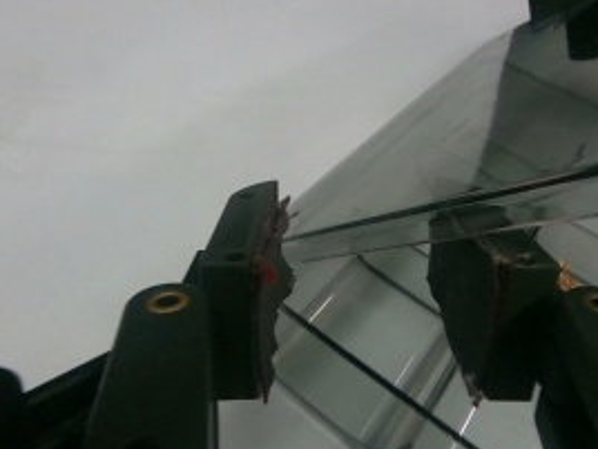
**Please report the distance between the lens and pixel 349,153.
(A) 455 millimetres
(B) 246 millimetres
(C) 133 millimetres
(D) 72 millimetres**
B

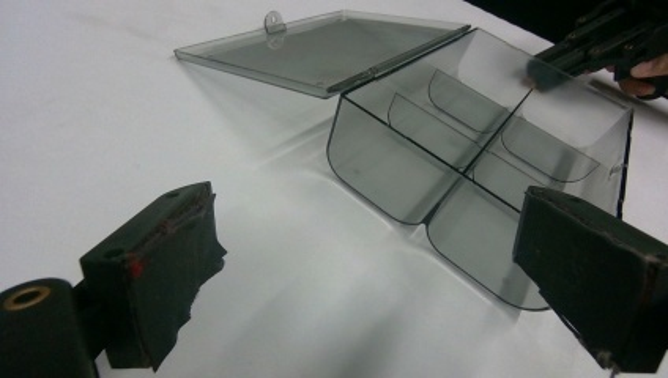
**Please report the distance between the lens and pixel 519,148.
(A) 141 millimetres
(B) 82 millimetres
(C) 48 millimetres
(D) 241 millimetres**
D

